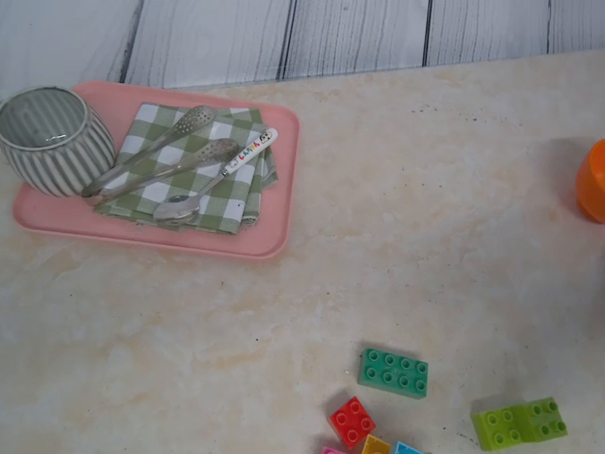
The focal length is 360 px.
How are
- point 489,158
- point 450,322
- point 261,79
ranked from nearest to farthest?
point 450,322 → point 489,158 → point 261,79

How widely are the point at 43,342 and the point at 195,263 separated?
0.158m

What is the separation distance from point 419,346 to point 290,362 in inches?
5.29

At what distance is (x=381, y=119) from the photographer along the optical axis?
50.6 centimetres

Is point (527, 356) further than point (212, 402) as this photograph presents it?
Yes

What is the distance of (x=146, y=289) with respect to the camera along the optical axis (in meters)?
0.362

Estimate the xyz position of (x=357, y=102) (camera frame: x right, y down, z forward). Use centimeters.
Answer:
(7.7, -15.8, 51.9)

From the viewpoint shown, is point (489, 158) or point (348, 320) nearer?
point (348, 320)

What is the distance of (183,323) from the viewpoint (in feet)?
1.144

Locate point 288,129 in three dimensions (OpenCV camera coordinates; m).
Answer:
(-0.018, -0.114, 0.477)

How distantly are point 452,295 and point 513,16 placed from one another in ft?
1.379

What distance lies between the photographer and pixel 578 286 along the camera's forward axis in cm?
40.7

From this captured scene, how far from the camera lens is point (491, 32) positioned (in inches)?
22.36

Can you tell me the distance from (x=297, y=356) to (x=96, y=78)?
414 millimetres

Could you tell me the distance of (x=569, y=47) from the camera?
62.5 centimetres

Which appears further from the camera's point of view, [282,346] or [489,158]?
[489,158]

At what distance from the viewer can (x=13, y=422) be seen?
0.296m

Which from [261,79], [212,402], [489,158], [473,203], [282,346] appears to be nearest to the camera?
[212,402]

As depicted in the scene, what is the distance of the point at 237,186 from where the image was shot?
414 millimetres

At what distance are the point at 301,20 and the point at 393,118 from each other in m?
0.167

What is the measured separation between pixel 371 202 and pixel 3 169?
0.433 meters

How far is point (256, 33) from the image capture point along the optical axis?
48.3 centimetres

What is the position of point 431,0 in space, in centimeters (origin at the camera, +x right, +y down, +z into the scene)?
(17.0, -27.7, 51.1)
